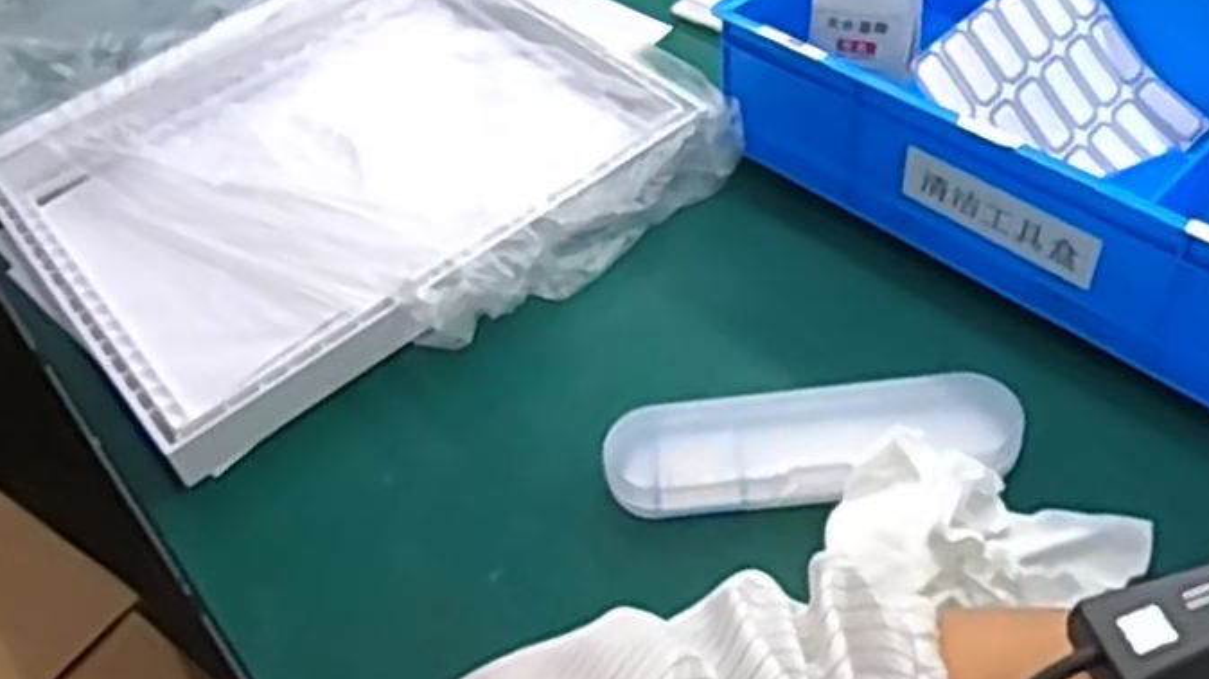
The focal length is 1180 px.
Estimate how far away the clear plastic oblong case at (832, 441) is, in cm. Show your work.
Edges: (603, 468), (1024, 423)
Real size ≈ 18.4 cm
Apparent size = √((1024 − 603)² + (468 − 423)²) = 423 px
Distance = focal length × real size / apparent size = 1180 × 18.4 / 423 = 51.3 cm
